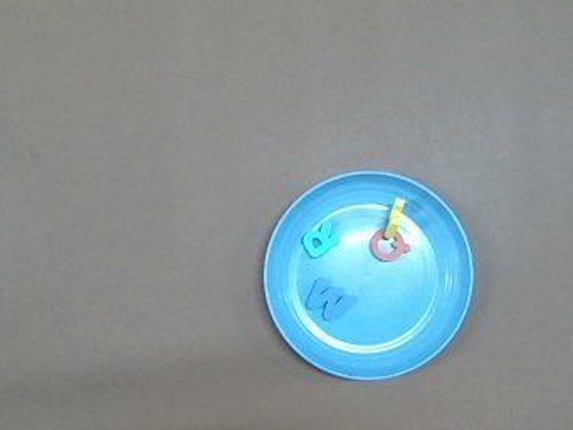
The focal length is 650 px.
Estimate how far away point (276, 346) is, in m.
0.643
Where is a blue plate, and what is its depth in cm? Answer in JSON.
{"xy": [424, 328], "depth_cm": 62.9}
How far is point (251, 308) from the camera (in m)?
0.640
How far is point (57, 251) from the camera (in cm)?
63.5
